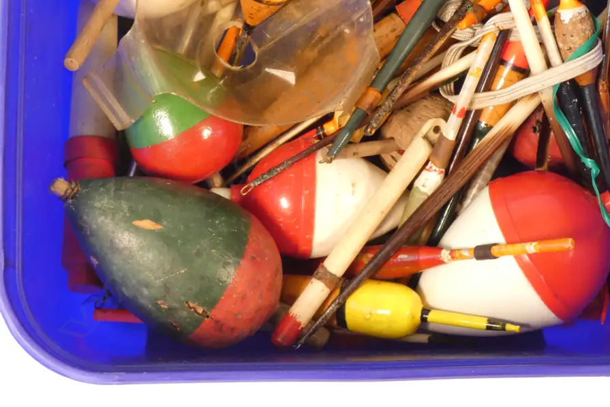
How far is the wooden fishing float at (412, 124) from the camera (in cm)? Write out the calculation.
Opposite edges: (383, 139), (441, 96)
Real size ≈ 2.5 cm
Size in pixels = √((441 - 383)² + (139 - 96)²) = 72 px
Focal length ≈ 1880 px
Depth = focal length · real size / size in pixels = 1880 · 2.5 / 72 = 65.3 cm
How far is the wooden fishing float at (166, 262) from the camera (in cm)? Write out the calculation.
Opposite edges: (49, 190), (282, 282)
Real size ≈ 8.5 cm
Size in pixels = √((282 - 49)² + (282 - 190)²) = 251 px
Depth = focal length · real size / size in pixels = 1880 · 8.5 / 251 = 63.7 cm
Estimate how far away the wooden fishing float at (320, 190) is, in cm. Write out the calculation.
Opposite edges: (212, 190), (404, 202)
Real size ≈ 6.7 cm
Size in pixels = √((404 - 212)² + (202 - 190)²) = 192 px
Depth = focal length · real size / size in pixels = 1880 · 6.7 / 192 = 65.6 cm
